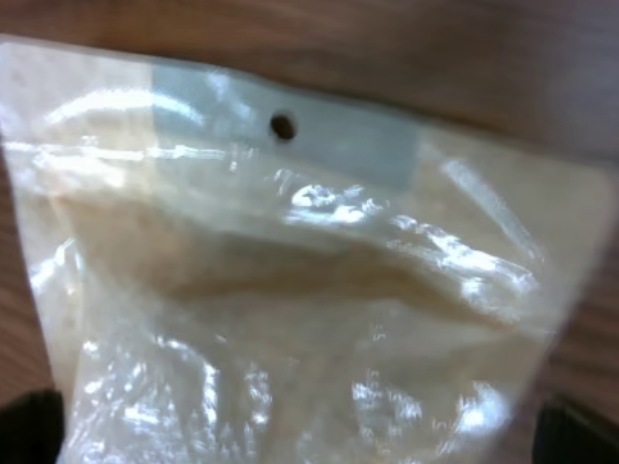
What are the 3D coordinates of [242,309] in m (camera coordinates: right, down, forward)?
(-0.022, 0.025, 0.160)

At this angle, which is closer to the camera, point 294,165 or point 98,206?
point 294,165

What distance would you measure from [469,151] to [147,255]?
10.5 centimetres

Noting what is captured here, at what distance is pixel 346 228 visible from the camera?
140mm

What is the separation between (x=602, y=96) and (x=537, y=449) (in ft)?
0.266

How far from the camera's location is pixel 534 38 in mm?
120

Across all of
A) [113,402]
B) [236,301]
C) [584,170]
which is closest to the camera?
[584,170]

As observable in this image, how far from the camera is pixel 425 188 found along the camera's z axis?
133 mm

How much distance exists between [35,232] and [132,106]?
6.5cm

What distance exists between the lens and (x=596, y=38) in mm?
116

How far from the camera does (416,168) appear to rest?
133 mm

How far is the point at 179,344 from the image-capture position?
167 millimetres

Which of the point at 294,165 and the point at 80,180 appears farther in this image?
the point at 80,180

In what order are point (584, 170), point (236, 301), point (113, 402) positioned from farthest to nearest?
point (113, 402) > point (236, 301) > point (584, 170)

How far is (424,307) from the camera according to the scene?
14.1 cm

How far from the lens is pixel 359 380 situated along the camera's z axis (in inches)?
5.93

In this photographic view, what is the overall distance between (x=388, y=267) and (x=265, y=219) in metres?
0.038

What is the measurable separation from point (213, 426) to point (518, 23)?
15.1cm

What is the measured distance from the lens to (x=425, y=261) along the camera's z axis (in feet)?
0.450

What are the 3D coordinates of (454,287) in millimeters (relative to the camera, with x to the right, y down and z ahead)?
(40, 15, 137)

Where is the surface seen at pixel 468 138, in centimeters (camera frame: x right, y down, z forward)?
(4.1, -2.4, 12.9)

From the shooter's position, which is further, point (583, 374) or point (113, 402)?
point (113, 402)

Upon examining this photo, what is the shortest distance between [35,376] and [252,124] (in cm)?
14.0
